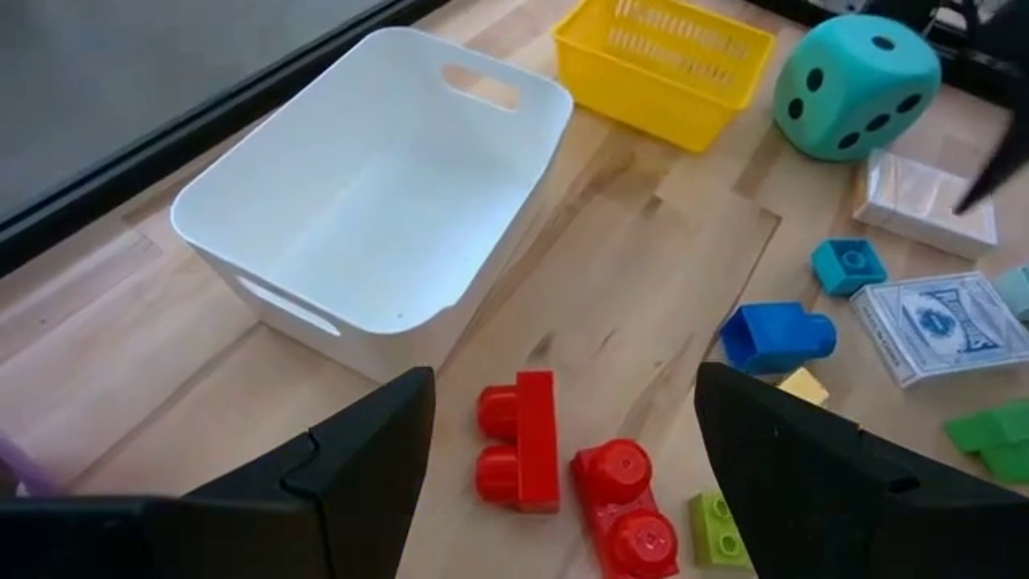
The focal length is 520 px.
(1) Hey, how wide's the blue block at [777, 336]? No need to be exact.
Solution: approx. 4 cm
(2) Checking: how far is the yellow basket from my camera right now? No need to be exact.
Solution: approx. 46 cm
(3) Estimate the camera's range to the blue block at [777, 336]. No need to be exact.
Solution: approx. 29 cm
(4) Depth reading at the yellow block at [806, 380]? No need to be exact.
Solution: approx. 28 cm
